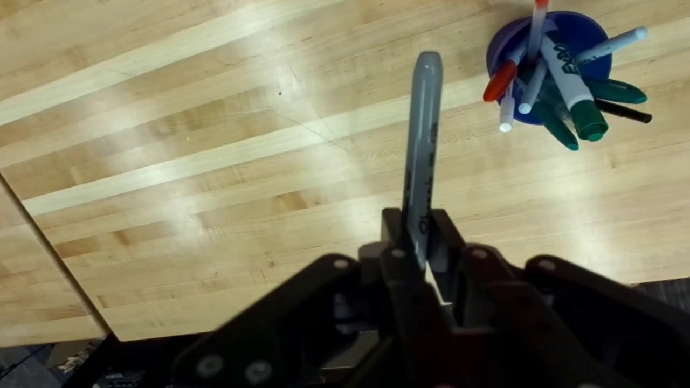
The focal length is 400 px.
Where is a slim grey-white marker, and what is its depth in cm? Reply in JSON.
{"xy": [424, 123], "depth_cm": 14.5}
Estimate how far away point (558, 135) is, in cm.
29.2
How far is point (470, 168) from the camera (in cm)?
42.8
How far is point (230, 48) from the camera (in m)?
0.41
